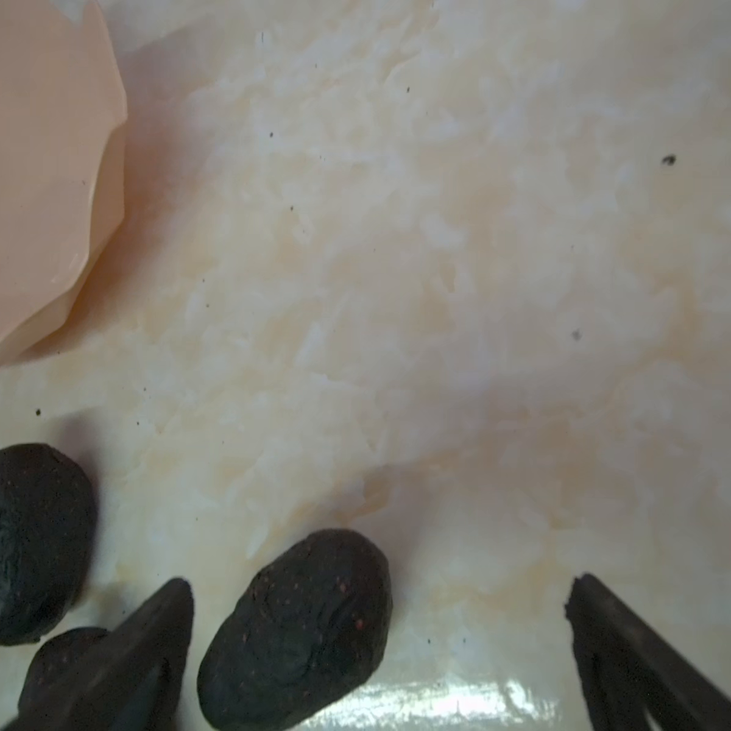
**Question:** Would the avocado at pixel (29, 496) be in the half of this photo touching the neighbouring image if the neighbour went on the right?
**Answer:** No.

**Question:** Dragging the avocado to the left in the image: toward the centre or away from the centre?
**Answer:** Away from the centre.

